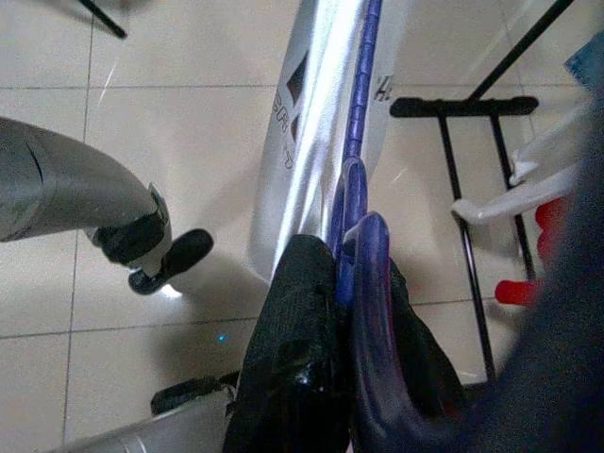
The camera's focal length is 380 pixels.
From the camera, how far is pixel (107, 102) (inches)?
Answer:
35.1 in
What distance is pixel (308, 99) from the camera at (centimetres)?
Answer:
13.1 cm
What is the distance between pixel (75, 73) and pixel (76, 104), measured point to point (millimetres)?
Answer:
83 mm
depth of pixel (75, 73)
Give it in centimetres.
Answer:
90.4 cm
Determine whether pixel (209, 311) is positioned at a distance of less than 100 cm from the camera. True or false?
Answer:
true
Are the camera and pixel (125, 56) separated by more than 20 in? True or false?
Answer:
true
